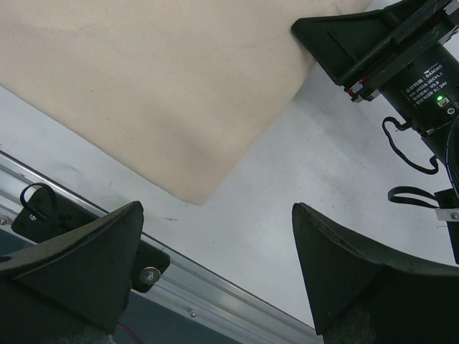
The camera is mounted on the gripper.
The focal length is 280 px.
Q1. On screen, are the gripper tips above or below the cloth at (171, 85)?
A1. below

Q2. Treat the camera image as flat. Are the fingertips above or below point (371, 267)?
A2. above

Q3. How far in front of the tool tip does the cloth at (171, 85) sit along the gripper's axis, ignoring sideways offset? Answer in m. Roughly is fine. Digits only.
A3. 0.16

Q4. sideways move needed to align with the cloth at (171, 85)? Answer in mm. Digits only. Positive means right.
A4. -52

